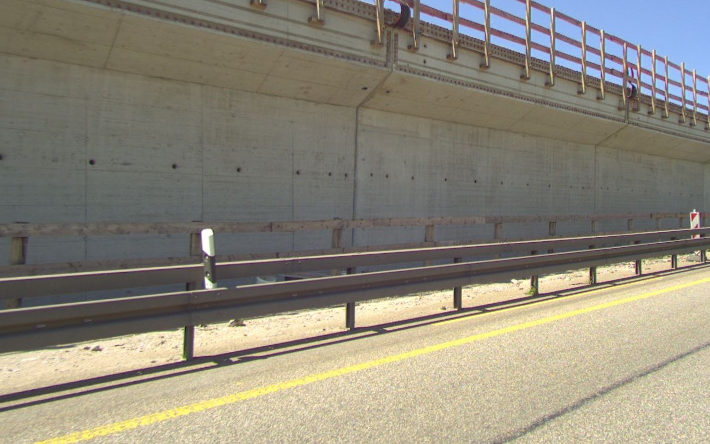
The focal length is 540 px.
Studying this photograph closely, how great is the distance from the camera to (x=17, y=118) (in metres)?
7.51

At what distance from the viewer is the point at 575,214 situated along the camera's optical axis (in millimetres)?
13468

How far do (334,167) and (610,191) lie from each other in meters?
11.4

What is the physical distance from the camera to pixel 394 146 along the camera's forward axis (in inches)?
463

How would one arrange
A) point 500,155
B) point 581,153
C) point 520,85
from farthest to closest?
point 581,153, point 500,155, point 520,85

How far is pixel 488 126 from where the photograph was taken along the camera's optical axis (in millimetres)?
13812

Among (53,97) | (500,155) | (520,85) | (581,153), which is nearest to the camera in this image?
(53,97)

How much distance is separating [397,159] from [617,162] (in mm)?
10288

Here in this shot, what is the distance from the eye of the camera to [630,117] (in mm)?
16616

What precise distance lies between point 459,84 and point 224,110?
5.10 m

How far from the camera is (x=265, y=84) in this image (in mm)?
9587

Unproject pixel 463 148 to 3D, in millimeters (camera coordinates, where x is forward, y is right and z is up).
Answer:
(13189, 2695, 1746)

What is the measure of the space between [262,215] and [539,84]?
26.2 ft

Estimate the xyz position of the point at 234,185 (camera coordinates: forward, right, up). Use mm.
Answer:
(9481, -2092, 612)

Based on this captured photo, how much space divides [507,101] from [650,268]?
16.5ft

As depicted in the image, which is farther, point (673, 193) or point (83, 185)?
point (673, 193)

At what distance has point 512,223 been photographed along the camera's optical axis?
47.4 feet

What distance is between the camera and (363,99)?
11.0 meters

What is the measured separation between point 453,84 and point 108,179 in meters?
6.99

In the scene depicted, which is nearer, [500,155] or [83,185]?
[83,185]

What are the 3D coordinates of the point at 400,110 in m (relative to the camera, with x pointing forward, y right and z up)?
(11.82, 1.02, 2.37)

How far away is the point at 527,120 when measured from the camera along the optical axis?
14.2 m
